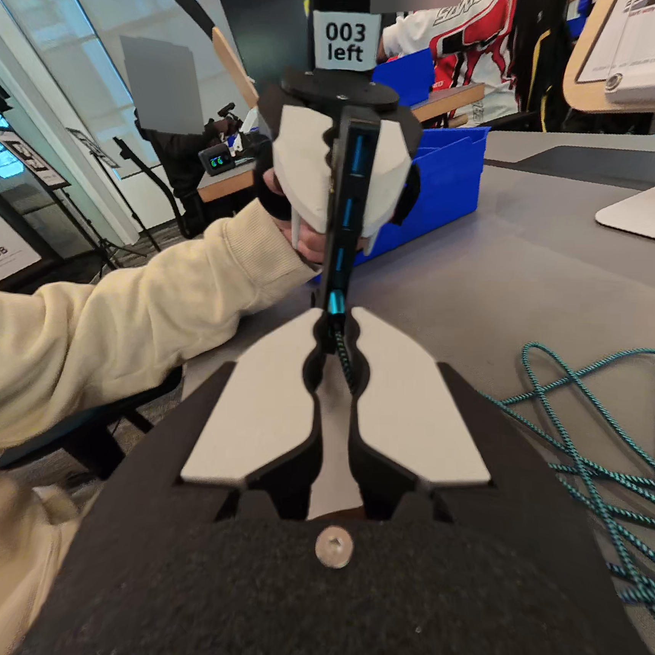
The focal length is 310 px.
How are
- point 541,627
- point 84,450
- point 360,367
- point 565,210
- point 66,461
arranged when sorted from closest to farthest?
point 541,627
point 360,367
point 565,210
point 84,450
point 66,461

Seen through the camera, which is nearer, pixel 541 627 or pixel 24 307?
pixel 541 627

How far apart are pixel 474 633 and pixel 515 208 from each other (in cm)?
49.6

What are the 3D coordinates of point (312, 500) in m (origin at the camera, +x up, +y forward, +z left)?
(-0.111, 0.195, 0.009)

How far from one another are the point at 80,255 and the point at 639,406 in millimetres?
5232

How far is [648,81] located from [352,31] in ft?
0.75

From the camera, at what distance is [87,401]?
0.35 m

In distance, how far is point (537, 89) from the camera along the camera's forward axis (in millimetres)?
1121

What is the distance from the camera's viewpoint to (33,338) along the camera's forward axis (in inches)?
12.02

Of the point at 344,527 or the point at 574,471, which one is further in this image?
the point at 574,471

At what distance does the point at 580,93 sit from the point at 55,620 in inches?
18.18

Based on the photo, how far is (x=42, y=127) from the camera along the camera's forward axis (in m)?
3.81

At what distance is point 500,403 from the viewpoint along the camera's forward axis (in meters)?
0.20

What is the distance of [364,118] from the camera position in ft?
0.33

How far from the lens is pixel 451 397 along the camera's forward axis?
0.265ft

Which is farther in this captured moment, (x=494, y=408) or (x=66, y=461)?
(x=66, y=461)

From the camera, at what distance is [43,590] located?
0.811 feet

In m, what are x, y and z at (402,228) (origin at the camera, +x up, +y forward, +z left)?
(0.133, 0.415, -0.103)

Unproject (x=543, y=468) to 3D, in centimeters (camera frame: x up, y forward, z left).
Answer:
(-3.0, 6.3, -4.6)

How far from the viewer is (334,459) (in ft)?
0.69

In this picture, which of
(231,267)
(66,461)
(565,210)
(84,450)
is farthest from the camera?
(66,461)

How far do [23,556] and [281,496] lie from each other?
36.5 cm

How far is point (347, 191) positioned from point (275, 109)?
0.298 feet
